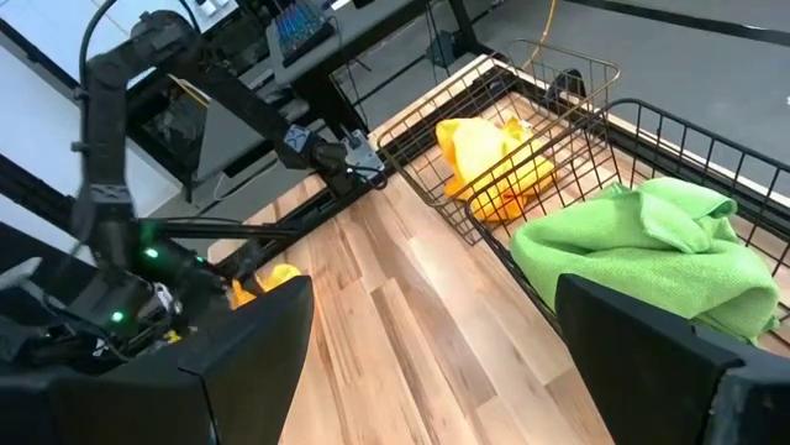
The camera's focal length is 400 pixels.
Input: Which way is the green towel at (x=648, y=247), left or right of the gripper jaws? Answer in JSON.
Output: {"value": "right"}
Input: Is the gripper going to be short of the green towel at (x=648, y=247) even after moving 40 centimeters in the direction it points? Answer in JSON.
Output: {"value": false}
